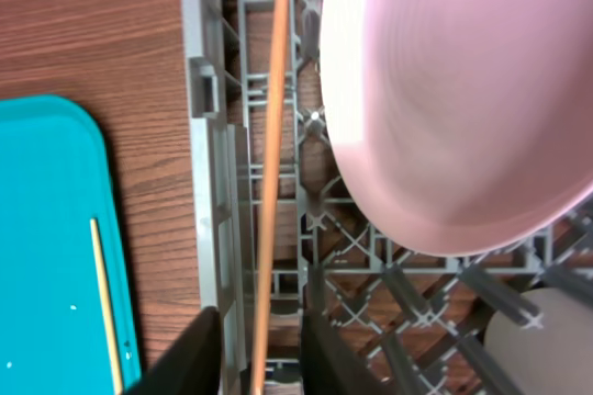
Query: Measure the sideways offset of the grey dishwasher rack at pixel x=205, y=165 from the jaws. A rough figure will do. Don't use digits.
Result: left: three centimetres
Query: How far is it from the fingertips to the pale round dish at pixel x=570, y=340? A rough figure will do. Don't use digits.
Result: twenty centimetres
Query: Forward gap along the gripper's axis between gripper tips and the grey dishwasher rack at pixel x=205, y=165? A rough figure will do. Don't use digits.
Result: ten centimetres
